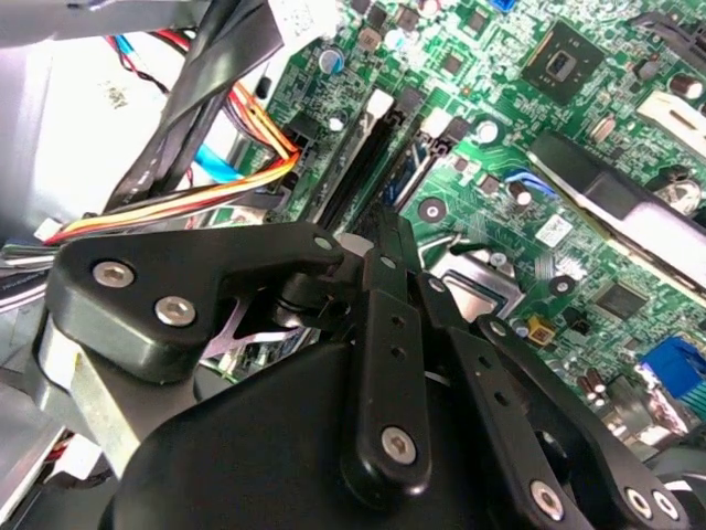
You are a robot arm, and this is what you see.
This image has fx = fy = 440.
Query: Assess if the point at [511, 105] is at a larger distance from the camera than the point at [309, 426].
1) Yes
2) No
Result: 1
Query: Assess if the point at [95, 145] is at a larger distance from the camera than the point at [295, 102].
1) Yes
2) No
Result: 1
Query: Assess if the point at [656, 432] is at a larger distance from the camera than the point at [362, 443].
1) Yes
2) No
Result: 1
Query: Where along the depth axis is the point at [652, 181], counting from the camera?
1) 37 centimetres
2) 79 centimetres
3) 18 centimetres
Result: 3
